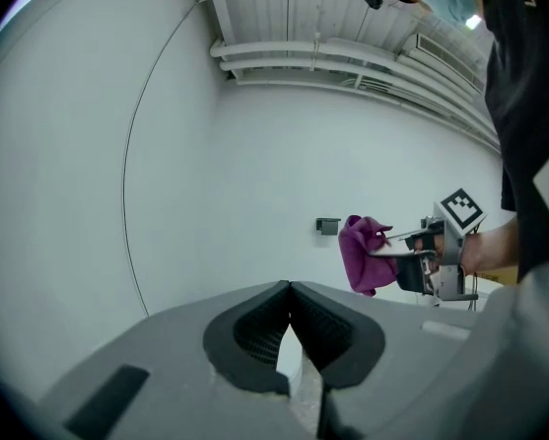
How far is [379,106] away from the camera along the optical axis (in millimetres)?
1191

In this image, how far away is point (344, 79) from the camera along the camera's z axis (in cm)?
123.5

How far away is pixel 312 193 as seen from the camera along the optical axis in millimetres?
1215

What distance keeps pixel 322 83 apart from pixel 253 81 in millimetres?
795

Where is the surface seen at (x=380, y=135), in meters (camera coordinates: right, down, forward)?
(1.107, -0.882, 1.176)

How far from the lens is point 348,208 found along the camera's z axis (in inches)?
46.58

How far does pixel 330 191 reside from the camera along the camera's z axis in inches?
47.31

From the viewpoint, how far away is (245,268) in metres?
1.245

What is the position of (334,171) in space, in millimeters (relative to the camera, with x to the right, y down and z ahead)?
(532, -435, 1204)

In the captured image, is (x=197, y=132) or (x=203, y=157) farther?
(x=203, y=157)

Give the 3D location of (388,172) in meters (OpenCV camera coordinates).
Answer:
(1.114, -0.460, 1.155)

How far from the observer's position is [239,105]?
1.319 meters

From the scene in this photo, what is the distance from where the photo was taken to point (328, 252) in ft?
3.903

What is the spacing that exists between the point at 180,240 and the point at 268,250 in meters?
0.689

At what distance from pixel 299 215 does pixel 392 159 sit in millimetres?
1146

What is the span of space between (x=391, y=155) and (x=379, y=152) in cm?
14.8

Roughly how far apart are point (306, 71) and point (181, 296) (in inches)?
105.19

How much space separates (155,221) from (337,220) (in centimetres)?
125.3

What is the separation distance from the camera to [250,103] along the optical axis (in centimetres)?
131.0
